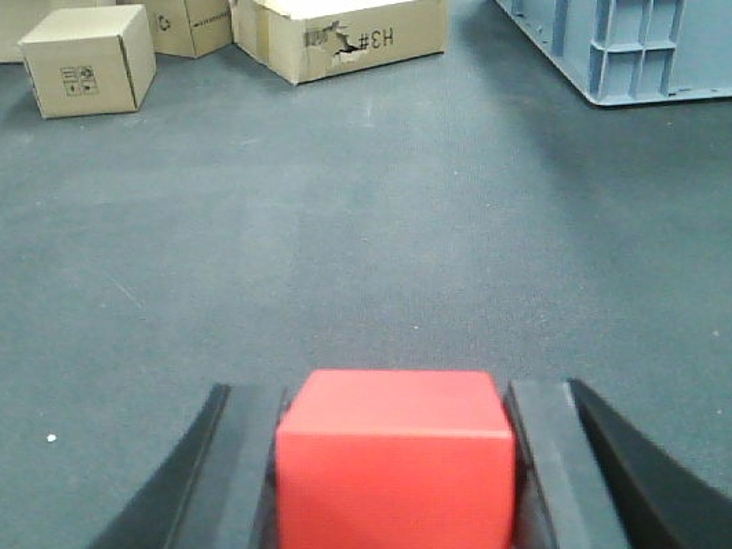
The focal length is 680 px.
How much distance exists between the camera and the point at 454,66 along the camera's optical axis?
0.930 metres

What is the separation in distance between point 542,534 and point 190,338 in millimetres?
438

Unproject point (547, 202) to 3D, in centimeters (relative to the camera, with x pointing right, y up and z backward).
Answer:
(16.7, 6.6, -61.8)

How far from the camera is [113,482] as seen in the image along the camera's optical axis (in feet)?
1.289

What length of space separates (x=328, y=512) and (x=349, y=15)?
2.896 ft

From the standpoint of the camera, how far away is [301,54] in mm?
886

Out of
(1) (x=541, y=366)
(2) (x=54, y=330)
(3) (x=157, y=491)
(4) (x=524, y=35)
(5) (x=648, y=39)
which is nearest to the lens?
(3) (x=157, y=491)

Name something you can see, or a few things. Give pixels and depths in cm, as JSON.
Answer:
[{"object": "block", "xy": [397, 500], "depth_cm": 9.4}]

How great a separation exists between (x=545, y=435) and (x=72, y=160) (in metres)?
0.752

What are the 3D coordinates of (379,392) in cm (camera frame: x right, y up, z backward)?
(0.2, -1.8, -10.6)

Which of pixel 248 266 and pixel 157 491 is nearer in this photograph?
pixel 157 491

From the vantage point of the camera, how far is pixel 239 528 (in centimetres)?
7.6

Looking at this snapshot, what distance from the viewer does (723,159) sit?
2.167 ft

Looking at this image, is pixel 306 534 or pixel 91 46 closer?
pixel 306 534

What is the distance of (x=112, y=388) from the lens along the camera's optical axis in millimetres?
455

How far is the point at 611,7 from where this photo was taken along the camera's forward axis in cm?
70.9

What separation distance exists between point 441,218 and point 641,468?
53.2 cm

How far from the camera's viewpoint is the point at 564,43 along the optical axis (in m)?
0.871
